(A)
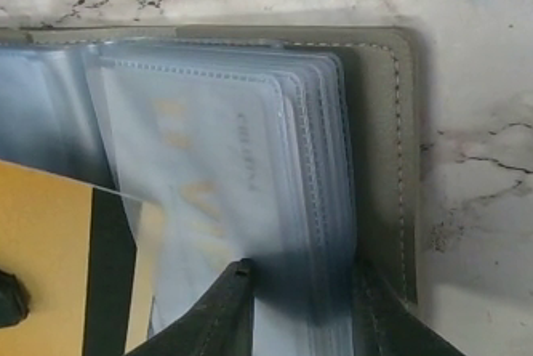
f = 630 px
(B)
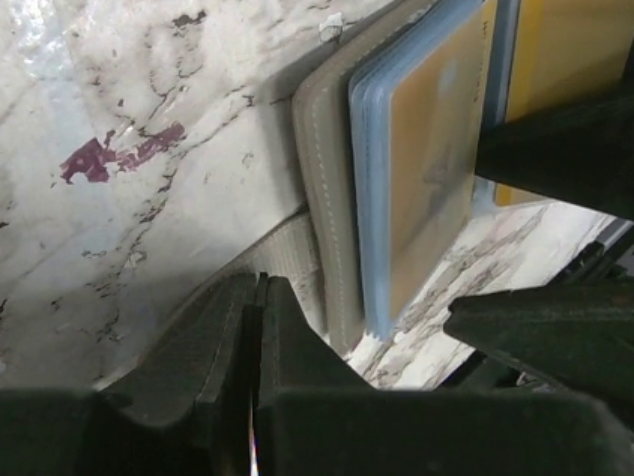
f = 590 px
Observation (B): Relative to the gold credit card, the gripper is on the left.
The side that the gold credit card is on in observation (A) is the left.
